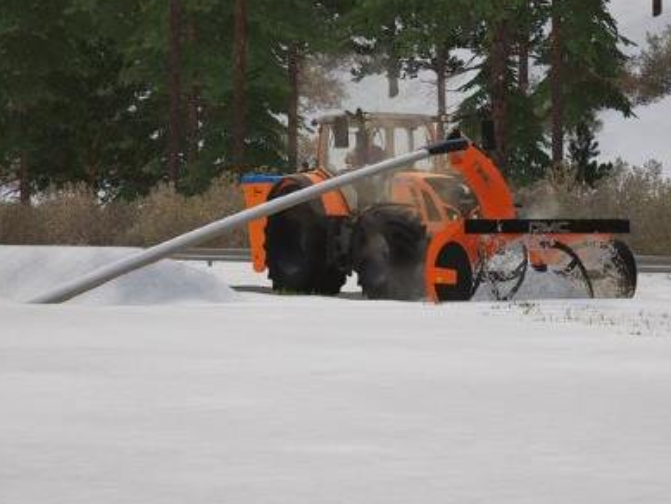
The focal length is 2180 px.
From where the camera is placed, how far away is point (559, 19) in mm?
47511

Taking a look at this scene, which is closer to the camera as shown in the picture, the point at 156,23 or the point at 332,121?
the point at 332,121

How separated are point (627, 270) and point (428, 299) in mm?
2522

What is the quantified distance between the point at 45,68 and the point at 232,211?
67.4 ft

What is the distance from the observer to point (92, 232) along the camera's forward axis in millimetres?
45025

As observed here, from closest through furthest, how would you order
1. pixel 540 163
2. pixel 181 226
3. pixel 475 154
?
pixel 475 154 < pixel 181 226 < pixel 540 163

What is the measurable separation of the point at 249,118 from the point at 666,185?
24.2 meters

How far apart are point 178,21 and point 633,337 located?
3566cm

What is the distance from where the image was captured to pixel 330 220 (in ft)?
87.2

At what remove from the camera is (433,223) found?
83.1 ft

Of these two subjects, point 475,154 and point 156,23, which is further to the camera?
point 156,23

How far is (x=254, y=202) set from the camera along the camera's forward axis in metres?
28.7

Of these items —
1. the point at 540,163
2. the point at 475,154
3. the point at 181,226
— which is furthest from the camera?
the point at 540,163

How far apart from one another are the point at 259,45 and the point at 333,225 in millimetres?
30197

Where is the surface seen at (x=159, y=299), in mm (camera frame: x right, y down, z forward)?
(-2092, 563, 25988)

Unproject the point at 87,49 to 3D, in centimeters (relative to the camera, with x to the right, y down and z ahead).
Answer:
(-690, -563, 6060)

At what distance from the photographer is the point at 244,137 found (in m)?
53.5

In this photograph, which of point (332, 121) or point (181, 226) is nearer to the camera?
point (332, 121)

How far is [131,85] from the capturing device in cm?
5978

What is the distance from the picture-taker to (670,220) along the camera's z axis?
35.6 meters

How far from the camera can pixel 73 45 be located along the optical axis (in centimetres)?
6333

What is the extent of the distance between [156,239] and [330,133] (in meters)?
15.5

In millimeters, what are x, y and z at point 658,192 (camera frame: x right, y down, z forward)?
(5446, -1004, 36637)
